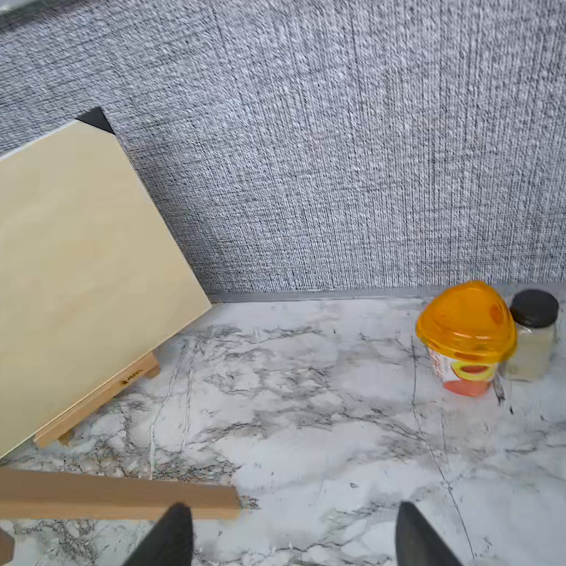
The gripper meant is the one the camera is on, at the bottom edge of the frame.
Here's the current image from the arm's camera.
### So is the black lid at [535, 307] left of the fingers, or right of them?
right

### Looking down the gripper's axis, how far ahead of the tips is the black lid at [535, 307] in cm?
29.5

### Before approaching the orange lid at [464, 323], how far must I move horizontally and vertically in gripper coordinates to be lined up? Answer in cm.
right by 18.1; down by 9.8

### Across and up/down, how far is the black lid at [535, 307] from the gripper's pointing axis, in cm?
right by 25.2; down by 8.1

